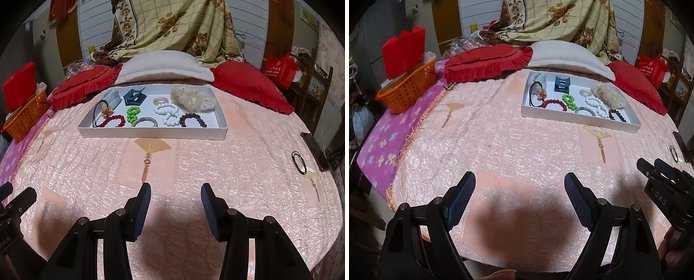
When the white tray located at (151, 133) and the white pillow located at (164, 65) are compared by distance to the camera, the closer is the white tray.
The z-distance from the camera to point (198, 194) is 0.190 metres.
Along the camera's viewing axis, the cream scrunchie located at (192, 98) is 0.312 metres out.
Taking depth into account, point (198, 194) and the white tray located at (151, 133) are 0.149 metres apart.
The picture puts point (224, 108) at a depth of 0.332 metres.
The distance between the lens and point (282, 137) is 0.275 metres.
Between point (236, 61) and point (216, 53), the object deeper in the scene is point (216, 53).
